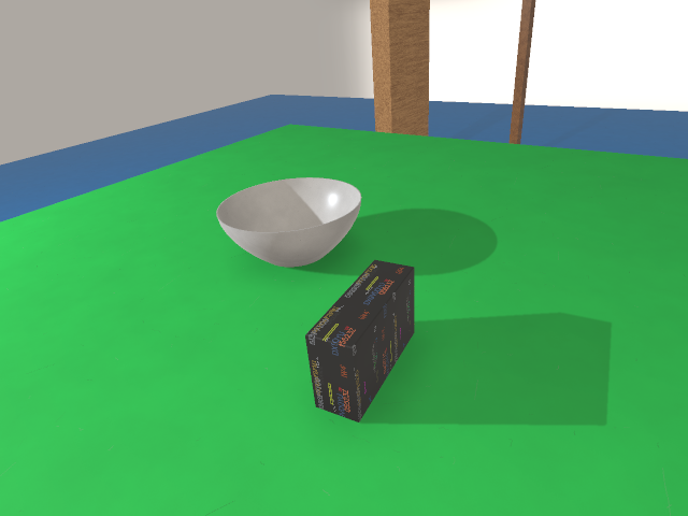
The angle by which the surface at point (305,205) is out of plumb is 36 deg.
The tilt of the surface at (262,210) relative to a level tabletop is 56 deg.
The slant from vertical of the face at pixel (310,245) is 30 deg.
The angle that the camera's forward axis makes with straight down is 62 deg.
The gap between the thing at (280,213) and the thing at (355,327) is 0.10 metres.
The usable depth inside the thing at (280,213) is 0.07 metres.
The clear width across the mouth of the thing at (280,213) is 0.17 metres.
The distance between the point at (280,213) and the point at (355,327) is 0.34 metres.
